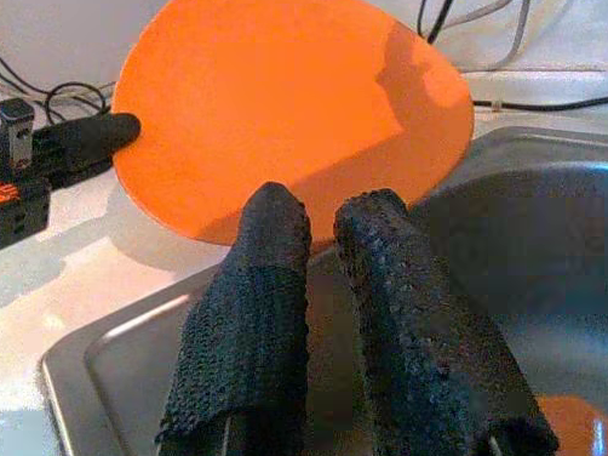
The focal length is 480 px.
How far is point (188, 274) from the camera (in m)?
0.304
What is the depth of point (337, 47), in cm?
35.1
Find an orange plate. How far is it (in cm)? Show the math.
Pixel: (265, 75)
Edges: (127, 61), (438, 181)
Apparent size = √((438 - 127)² + (181 - 61)²) = 333 px
True size ≈ 22.2 cm
Depth = focal length × true size / apparent size = 480 × 22.2 / 333 = 32.0 cm
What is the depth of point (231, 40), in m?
0.352
